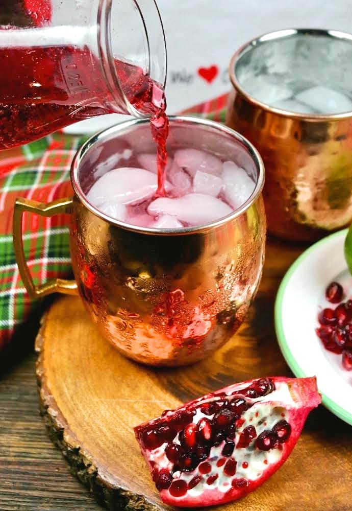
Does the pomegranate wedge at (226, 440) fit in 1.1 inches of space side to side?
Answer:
no
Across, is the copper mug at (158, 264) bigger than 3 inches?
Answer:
yes
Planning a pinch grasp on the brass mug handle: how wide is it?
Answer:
1.3 inches
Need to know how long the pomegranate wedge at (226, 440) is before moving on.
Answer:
3.2 inches
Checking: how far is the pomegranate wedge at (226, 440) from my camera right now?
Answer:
15.5 inches
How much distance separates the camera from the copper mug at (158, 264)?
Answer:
15.2 inches
